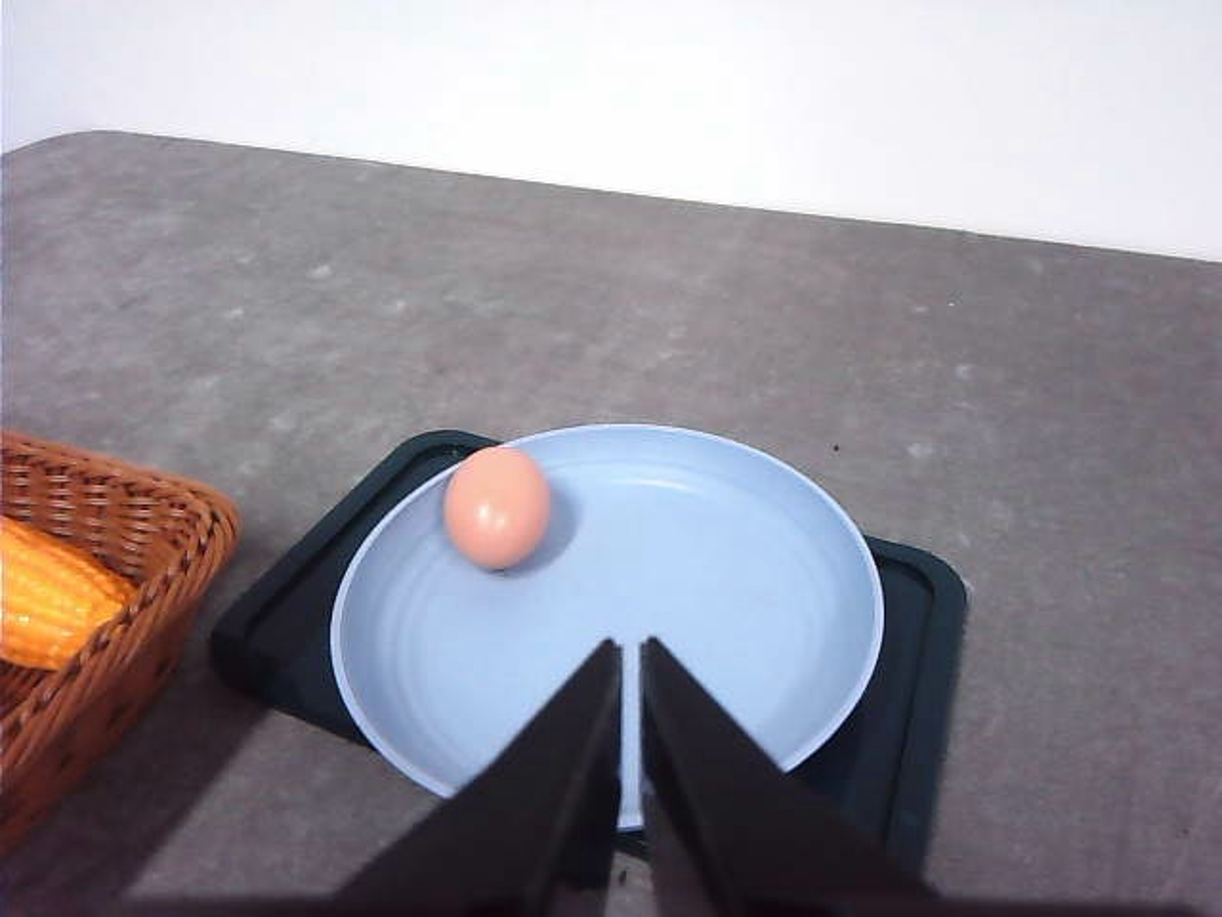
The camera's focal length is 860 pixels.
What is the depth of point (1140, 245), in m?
0.602
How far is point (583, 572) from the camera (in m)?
0.355
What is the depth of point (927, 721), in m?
0.298
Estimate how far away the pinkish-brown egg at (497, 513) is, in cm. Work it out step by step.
Actual size ≈ 5.0 cm
Edges: (497, 447), (497, 568)
Apparent size = 568 − 447 = 121 px
Depth = focal length × actual size / apparent size = 860 × 5.0 / 121 = 35.5 cm
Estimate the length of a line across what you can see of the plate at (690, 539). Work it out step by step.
Actual size ≈ 19.2 cm
Edges: (346, 572), (872, 668)
Apparent size = √((872 − 346)² + (668 − 572)²) = 535 px
